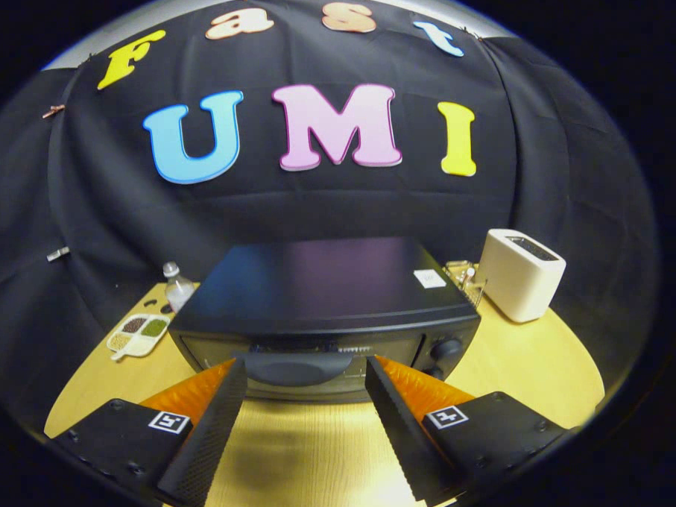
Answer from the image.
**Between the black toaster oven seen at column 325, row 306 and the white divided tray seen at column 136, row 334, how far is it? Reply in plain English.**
Straight-line distance, the white divided tray seen at column 136, row 334 to the black toaster oven seen at column 325, row 306: 478 mm.

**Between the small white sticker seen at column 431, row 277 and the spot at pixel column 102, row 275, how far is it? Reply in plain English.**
Straight-line distance, the spot at pixel column 102, row 275 to the small white sticker seen at column 431, row 277: 1029 mm.

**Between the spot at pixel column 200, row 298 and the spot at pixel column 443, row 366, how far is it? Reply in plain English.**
Straight-line distance, the spot at pixel column 443, row 366 to the spot at pixel column 200, row 298: 287 mm.

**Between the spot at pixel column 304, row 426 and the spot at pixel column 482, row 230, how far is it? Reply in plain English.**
Straight-line distance, the spot at pixel column 482, row 230 to the spot at pixel column 304, row 426: 937 mm.

